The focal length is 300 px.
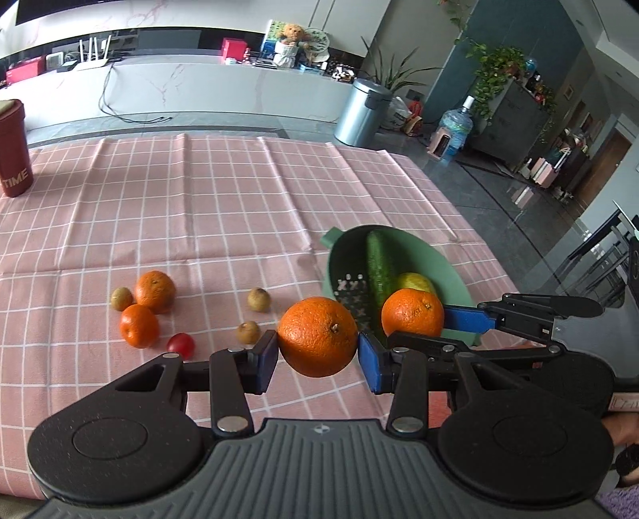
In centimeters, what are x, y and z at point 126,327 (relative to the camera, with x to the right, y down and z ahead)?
(-18.1, 5.7, 23.1)

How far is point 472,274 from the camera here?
52.2 cm

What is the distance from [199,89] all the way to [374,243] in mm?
1559

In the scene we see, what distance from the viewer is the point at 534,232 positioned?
201.6 cm

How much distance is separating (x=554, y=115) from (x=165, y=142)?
13.328ft

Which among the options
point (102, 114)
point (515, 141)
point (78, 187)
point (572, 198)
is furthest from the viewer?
point (572, 198)

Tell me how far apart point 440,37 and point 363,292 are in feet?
8.24

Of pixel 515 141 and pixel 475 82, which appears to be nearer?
pixel 475 82

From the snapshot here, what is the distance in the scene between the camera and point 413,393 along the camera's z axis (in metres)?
0.07

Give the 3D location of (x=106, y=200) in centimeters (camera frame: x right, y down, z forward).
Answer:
(-32.3, -10.0, 35.6)

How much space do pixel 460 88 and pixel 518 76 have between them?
26.96 inches

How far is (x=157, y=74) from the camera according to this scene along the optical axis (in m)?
1.16

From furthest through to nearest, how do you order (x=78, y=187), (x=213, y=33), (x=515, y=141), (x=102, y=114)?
(x=515, y=141)
(x=213, y=33)
(x=102, y=114)
(x=78, y=187)

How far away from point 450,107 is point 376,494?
9.992 ft

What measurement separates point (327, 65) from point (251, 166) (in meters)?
1.61

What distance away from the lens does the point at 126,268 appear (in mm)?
302

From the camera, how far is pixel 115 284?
0.931 feet

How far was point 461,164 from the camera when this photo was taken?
7.540 feet

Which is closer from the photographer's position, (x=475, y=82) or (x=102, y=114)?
(x=102, y=114)

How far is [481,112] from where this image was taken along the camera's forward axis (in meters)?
2.21

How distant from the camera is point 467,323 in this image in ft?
0.62

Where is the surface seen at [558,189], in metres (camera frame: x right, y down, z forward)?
(3.869, -1.256, 3.582)

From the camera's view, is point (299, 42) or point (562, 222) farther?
point (562, 222)
